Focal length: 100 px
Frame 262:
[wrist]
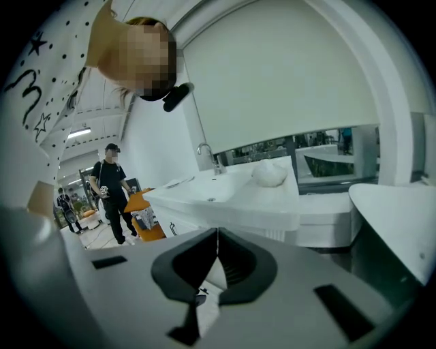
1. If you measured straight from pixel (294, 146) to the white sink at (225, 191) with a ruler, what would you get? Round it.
roughly 63 centimeters
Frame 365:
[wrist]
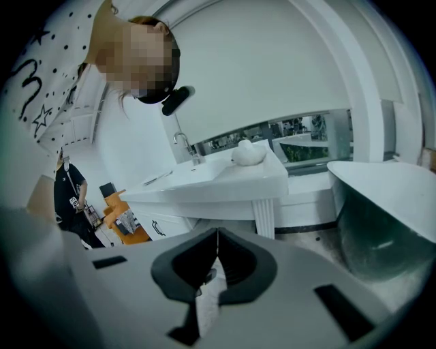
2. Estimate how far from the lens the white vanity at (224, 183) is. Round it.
roughly 21 centimeters
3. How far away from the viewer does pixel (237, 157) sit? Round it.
roughly 40 centimeters
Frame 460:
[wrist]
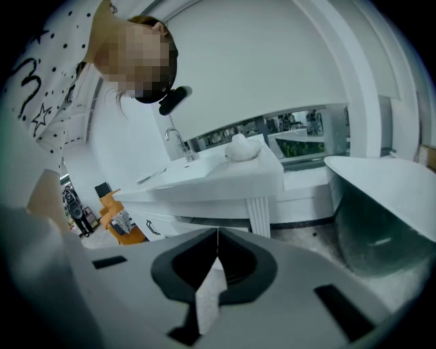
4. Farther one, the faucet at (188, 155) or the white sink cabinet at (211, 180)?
the faucet
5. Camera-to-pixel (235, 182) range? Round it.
roughly 18 centimeters
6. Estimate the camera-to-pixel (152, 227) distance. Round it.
roughly 53 centimeters
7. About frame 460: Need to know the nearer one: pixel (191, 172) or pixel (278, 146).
pixel (191, 172)
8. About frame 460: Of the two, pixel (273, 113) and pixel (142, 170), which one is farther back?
pixel (142, 170)
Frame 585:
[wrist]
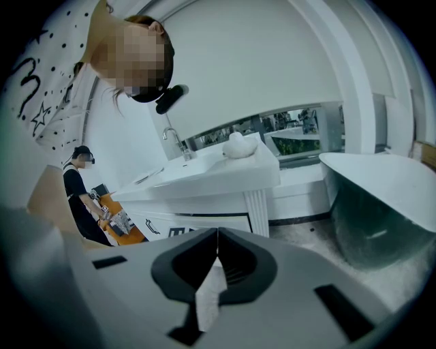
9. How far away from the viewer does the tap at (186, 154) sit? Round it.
roughly 70 centimeters
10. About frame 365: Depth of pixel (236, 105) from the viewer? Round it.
roughly 70 centimeters
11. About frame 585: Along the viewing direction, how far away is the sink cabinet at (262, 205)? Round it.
roughly 24 centimeters
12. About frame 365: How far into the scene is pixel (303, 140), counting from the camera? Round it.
roughly 112 centimeters
